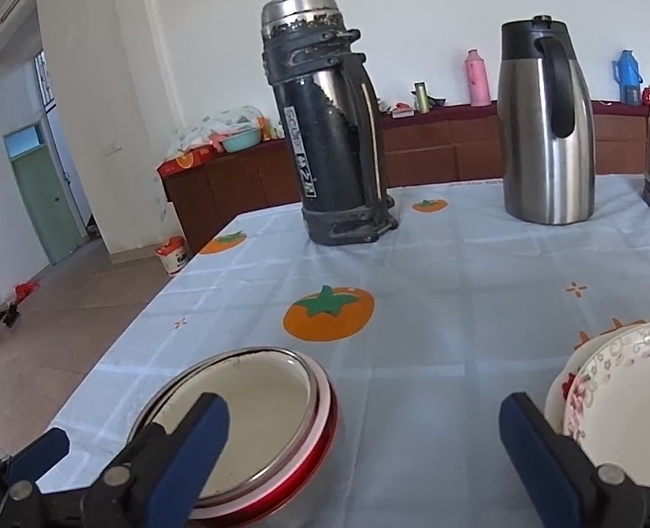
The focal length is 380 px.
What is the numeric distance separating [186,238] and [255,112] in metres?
1.076

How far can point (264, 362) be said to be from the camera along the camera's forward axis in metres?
0.214

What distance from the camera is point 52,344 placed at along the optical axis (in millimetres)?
2446

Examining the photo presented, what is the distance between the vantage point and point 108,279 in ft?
10.946

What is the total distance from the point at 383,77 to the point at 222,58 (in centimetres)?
120.7

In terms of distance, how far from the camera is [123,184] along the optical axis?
10.532 ft

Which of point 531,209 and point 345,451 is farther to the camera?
point 531,209

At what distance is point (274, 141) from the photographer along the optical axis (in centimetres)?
236.0

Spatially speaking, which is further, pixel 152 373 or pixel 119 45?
pixel 119 45

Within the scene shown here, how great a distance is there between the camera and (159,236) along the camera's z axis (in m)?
3.357

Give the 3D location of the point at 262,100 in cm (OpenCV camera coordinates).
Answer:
(-47.0, -118.9, 254.5)

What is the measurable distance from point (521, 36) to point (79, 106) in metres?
3.937

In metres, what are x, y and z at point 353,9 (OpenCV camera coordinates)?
(0.138, -1.675, 2.069)

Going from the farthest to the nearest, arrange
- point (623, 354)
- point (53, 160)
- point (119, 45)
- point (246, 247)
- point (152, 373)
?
point (53, 160) → point (119, 45) → point (246, 247) → point (152, 373) → point (623, 354)

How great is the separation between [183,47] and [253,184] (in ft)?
4.455

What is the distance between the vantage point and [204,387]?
0.215 meters

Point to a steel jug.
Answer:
[549,120]

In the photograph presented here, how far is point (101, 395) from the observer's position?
1.078 feet

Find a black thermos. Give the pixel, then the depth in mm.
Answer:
(330, 120), 427 mm
